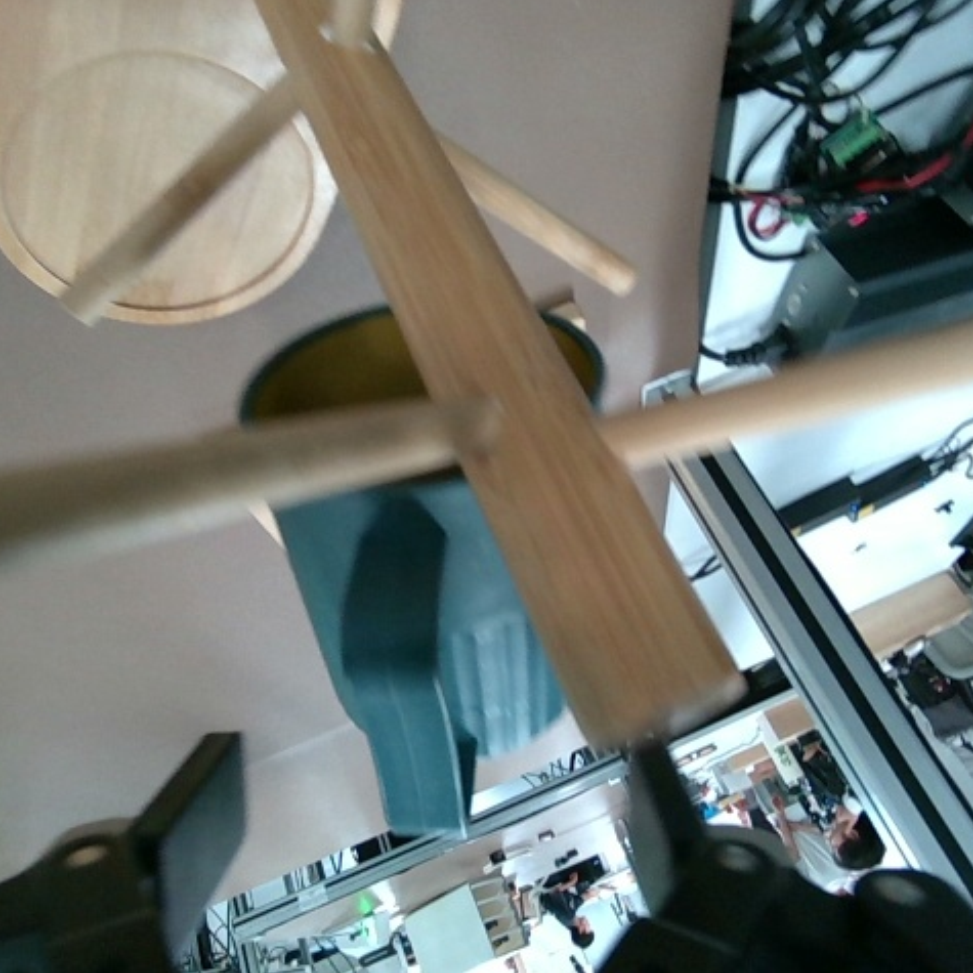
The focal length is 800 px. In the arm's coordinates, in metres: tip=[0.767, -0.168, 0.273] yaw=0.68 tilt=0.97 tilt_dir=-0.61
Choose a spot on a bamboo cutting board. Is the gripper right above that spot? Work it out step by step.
Bamboo cutting board: at (105, 89)
Where the gripper would land: (433, 792)
Gap right in the image ≈ -0.026 m
Gap up in the image ≈ 0.013 m
Image right, in the arm's axes = (cos(yaw), sin(yaw)) = (cos(0.68), sin(0.68)) = (0.778, 0.629)
Image up, in the arm's axes = (-sin(yaw), cos(yaw)) = (-0.629, 0.778)
Move = gap right × image right + gap up × image up = -0.026 × (0.778, 0.629) + 0.013 × (-0.629, 0.778) = (-0.028, -0.006) m
Goal = tip + move = (0.767, -0.168) + (-0.028, -0.006) = (0.739, -0.174) m
Distance to move = √((-0.028)² + (-0.006)²) = 0.029 m
Lined up (within 0.02 m)? 0.029 ≥ 0.02, so no
